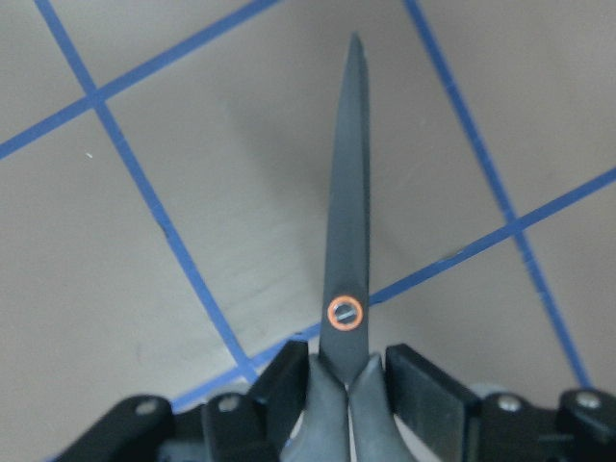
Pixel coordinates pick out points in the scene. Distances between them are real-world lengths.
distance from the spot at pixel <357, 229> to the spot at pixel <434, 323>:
9.4 in
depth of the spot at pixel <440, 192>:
13.4 in
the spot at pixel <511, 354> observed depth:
13.7 in
